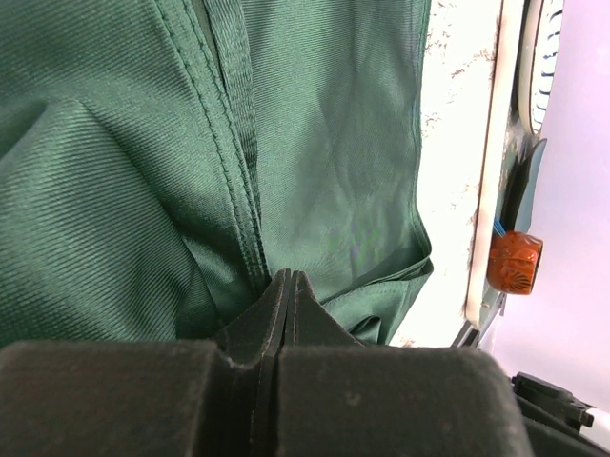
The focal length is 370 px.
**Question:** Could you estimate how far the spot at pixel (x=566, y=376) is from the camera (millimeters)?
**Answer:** ~697 millimeters

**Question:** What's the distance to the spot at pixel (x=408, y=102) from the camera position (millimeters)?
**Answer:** ~216 millimeters

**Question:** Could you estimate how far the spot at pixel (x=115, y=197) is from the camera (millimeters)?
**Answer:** ~90 millimeters

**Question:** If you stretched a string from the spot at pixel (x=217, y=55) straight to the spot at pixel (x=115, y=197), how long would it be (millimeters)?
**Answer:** ~48 millimeters

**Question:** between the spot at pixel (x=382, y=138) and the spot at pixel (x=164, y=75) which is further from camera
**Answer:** the spot at pixel (x=382, y=138)

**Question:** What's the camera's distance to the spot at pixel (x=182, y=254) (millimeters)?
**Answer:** ~112 millimeters

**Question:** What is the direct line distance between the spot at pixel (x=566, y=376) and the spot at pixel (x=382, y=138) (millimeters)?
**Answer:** ~741 millimeters

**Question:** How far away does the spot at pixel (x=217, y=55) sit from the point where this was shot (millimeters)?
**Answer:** ~104 millimeters

